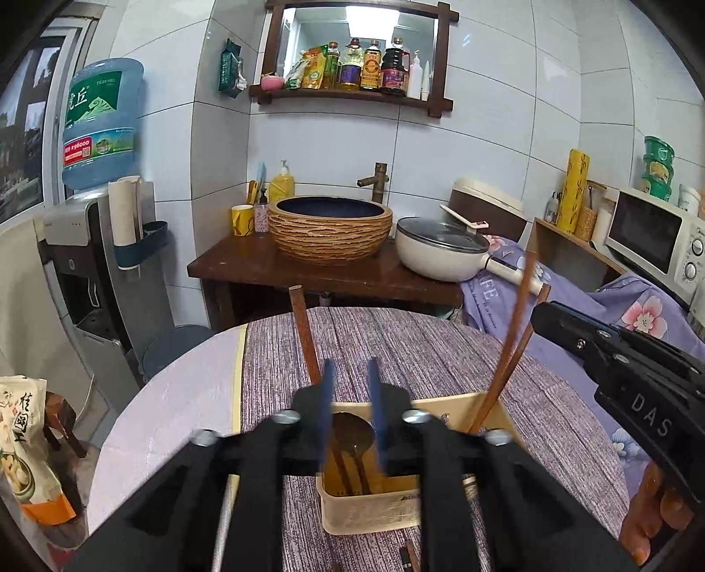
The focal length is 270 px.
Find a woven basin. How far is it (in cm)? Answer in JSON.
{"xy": [331, 229], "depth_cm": 65.7}
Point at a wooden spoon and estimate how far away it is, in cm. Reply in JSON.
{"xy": [352, 433], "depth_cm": 17.5}
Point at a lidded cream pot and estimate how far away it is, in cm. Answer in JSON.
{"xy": [440, 248], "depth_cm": 64.6}
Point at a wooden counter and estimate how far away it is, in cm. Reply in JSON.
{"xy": [317, 273], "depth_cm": 70.5}
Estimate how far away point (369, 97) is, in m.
0.771
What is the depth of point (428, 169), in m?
0.952
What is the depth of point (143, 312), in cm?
67.9
